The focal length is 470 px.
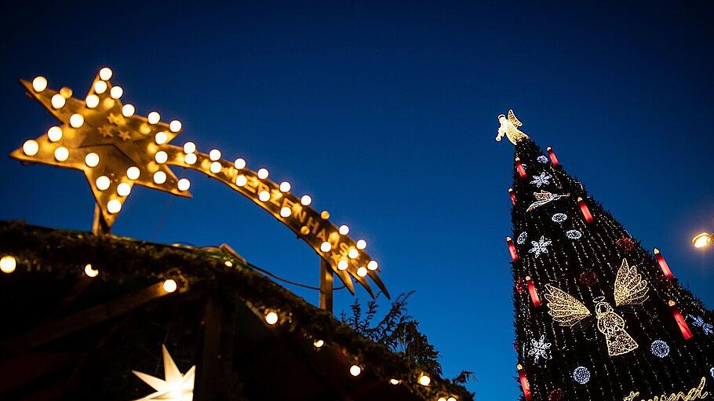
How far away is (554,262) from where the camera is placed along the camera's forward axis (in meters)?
28.1

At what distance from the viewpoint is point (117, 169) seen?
6070 millimetres

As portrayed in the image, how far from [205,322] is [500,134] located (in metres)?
35.9

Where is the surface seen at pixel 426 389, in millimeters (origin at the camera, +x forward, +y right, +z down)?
(6082, 892, 2429)

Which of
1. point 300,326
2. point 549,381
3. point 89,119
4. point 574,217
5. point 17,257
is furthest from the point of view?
point 574,217

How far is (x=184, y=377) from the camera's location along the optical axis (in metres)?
5.49

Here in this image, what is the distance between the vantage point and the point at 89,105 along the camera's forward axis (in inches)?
240

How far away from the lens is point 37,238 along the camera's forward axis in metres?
3.93

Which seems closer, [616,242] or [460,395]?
[460,395]

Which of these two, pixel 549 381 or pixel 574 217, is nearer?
pixel 549 381

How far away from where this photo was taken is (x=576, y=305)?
25328 mm

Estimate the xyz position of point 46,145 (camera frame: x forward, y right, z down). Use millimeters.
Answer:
(5496, -3602, -638)

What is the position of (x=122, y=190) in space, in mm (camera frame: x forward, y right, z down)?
(5945, -2951, -128)

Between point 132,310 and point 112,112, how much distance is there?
280cm

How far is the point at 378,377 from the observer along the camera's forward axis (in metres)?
5.86

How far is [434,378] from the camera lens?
20.1 feet

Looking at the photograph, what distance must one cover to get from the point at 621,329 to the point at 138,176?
77.4 ft

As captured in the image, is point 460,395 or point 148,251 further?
point 460,395

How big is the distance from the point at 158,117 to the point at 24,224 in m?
3.32

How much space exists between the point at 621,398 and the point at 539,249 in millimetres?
10227

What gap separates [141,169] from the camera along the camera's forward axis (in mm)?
6395

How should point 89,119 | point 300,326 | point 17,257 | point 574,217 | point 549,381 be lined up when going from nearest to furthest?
point 17,257 < point 300,326 < point 89,119 < point 549,381 < point 574,217

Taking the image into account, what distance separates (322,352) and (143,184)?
3291mm
